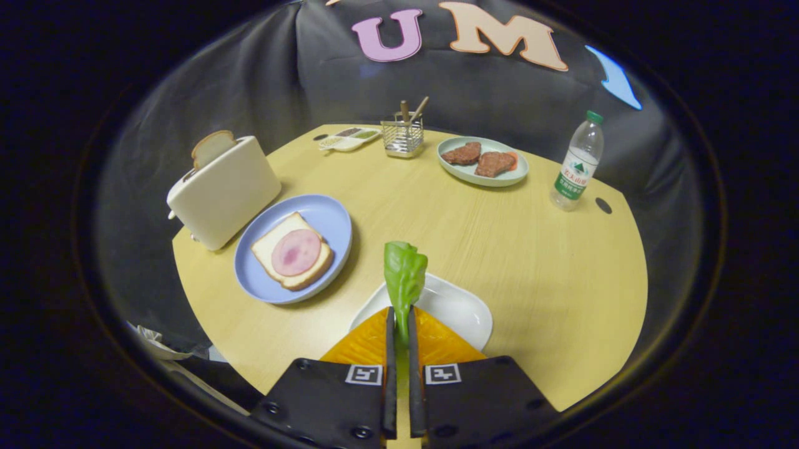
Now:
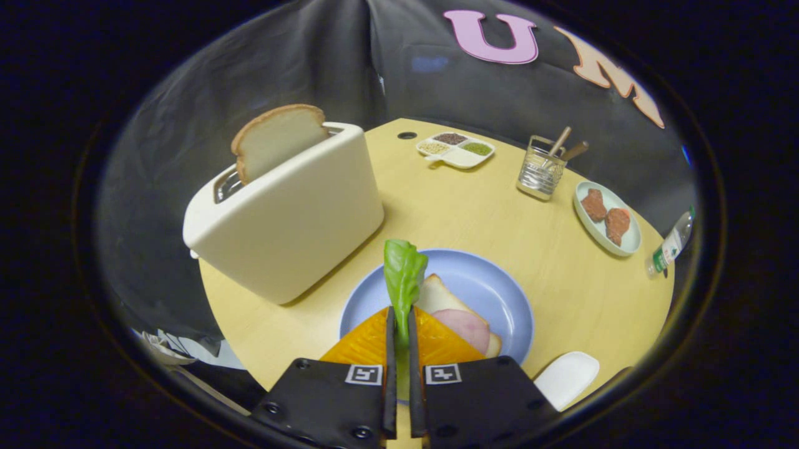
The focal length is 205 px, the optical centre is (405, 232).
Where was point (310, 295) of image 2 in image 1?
[237, 241]
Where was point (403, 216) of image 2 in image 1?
[296, 187]
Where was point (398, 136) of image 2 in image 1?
[314, 139]
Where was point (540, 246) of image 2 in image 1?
[392, 188]
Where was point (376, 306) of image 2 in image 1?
[265, 235]
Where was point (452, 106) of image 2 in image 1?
[360, 107]
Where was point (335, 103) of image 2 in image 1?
[270, 120]
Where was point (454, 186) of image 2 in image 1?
[337, 163]
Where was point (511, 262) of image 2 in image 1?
[361, 201]
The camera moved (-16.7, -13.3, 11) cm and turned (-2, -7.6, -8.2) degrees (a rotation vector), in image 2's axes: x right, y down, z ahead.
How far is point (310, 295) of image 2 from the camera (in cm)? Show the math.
Match in image 1: (237, 241)
Lens distortion: too large to triangulate
Depth by eye ≈ 24.1 cm
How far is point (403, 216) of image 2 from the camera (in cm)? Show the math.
Match in image 1: (296, 187)
Lens distortion: too large to triangulate
Depth by eye ≈ 32.0 cm
